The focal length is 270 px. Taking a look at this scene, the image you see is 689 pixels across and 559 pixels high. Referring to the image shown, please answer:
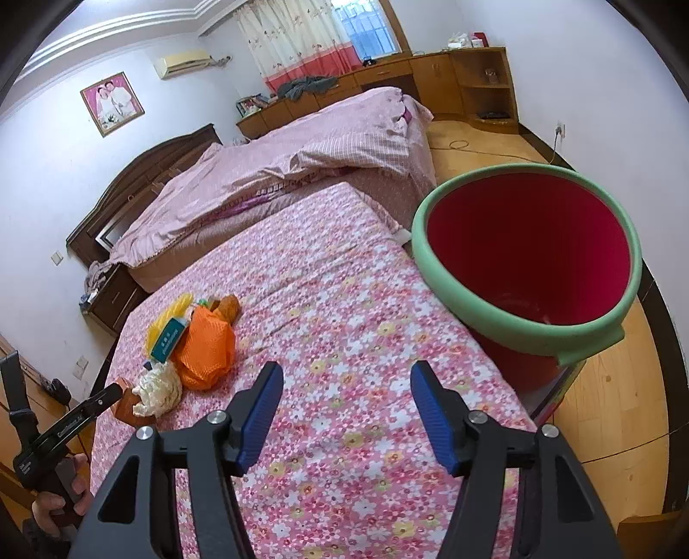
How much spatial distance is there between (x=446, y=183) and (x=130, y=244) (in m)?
1.996

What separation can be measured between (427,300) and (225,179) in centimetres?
148.0

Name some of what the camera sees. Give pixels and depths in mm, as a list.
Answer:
- green-rimmed red bucket (527,331): 148 mm

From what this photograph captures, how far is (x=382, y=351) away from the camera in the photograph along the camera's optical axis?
190mm

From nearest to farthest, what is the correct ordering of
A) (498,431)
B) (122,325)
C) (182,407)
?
(498,431), (182,407), (122,325)

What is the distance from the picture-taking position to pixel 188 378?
225 millimetres

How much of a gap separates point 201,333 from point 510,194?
39.8cm

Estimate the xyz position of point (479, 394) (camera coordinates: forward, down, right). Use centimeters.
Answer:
(14.2, 5.9, 8.3)

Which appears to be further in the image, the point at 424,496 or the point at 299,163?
the point at 299,163

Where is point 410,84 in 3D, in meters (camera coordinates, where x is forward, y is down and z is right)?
(2.066, -2.289, 0.686)

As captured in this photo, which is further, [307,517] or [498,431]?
[307,517]

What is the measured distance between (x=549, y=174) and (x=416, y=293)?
0.800 feet

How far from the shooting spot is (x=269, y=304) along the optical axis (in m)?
0.275

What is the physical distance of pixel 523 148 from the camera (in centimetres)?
138.4

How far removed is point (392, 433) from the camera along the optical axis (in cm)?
14.7

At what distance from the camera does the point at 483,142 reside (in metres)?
1.604

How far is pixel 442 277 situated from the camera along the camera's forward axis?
19.4cm

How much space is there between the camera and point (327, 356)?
206mm
